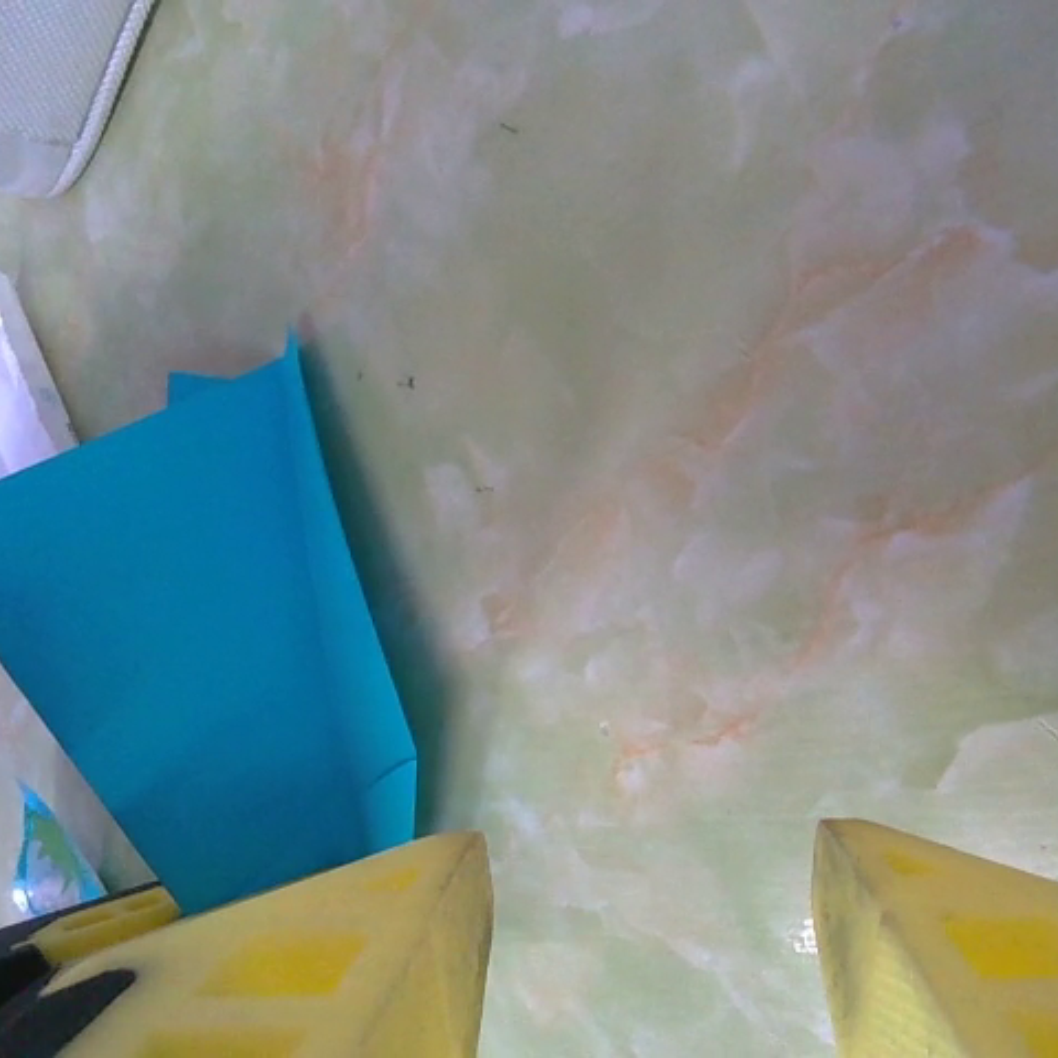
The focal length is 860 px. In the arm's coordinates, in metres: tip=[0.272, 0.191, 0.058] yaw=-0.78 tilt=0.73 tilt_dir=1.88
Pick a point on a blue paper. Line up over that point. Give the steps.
Blue paper: pixel (155, 578)
Where the gripper would land: (839, 738)
Offset right in the picture ≈ -0.138 m
Offset up in the picture ≈ 0.018 m
Picture right, in the arm's axes = (cos(yaw), sin(yaw)) = (cos(-0.78), sin(-0.78)) = (0.711, -0.703)
Picture up, in the arm's axes = (-sin(yaw), cos(yaw)) = (0.703, 0.711)
Move = offset right × picture right + offset up × picture up = -0.138 × (0.711, -0.703) + 0.018 × (0.703, 0.711) = (-0.085, 0.110) m
New position = tip + move = (0.272, 0.191) + (-0.085, 0.110) = (0.187, 0.301) m
Distance to move = √((-0.085)² + 0.110²) = 0.139 m
Lined up to begin with (within 0.02 m)? 0.139 ≥ 0.02, so no
